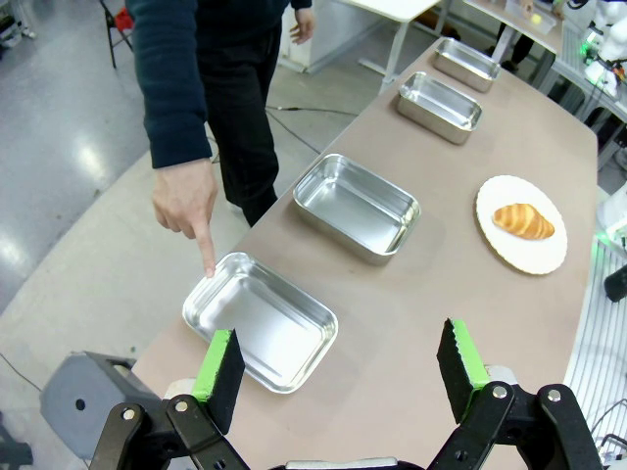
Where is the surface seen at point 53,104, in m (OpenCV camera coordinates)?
(-1.850, -0.968, 1.912)

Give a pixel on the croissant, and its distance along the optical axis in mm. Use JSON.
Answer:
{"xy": [521, 221], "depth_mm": 581}

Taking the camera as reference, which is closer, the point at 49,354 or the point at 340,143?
the point at 340,143

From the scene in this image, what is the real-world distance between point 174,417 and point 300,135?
188.9 centimetres

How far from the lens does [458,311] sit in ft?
1.733

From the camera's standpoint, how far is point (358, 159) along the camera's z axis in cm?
65.7

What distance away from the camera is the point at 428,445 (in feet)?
1.393

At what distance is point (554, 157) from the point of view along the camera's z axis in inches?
29.34

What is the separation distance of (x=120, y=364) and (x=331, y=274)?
1.057 metres

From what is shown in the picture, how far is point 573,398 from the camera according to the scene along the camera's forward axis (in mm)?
82

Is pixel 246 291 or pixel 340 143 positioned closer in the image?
pixel 246 291

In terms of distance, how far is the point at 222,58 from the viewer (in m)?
0.716

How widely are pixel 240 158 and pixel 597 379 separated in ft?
3.751

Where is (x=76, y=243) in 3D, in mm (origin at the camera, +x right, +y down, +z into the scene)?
(-1160, 15, 1476)

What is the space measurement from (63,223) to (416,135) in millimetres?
1716

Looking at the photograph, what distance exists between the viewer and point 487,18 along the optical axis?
101.46 inches

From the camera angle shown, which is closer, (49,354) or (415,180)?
(415,180)

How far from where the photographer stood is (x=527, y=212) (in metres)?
0.584
